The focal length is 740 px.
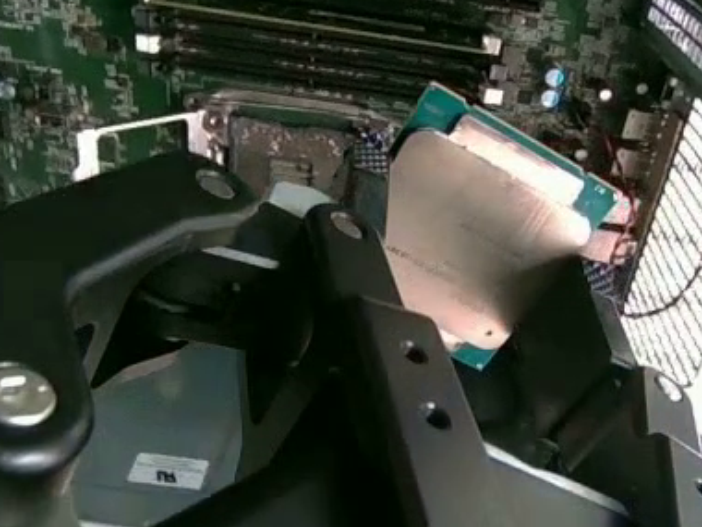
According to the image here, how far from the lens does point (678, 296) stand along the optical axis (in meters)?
0.257

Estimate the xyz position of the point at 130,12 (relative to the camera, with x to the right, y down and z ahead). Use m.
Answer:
(-0.095, -0.109, 0.329)

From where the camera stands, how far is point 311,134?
34.4 cm

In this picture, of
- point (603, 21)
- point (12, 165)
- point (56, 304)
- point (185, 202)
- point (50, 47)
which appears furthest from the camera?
point (12, 165)

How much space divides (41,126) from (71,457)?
0.332 metres

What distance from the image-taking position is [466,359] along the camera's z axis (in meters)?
0.163

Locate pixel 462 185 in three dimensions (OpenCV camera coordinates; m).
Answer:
(0.022, -0.015, 0.141)

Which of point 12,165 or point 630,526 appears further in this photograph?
point 12,165

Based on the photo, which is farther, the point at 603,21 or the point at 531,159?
the point at 603,21

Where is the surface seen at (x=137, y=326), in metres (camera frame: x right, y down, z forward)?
(-0.029, 0.009, 0.101)

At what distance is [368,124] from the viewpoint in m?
0.339

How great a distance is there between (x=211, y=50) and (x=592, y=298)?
24.2cm

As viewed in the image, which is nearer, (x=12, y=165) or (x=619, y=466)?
(x=619, y=466)

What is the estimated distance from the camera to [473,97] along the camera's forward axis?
32.3 centimetres

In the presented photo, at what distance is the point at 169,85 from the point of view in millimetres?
344

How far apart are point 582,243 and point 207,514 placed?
0.103 m

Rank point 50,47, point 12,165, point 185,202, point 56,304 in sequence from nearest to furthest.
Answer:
1. point 56,304
2. point 185,202
3. point 50,47
4. point 12,165

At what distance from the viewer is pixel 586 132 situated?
32.7 cm

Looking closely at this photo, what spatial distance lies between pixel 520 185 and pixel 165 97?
0.806 feet

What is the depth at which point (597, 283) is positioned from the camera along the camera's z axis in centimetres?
14.7

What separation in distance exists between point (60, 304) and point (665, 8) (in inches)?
10.43

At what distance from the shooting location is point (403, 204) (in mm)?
144

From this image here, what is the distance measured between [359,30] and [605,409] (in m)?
0.235
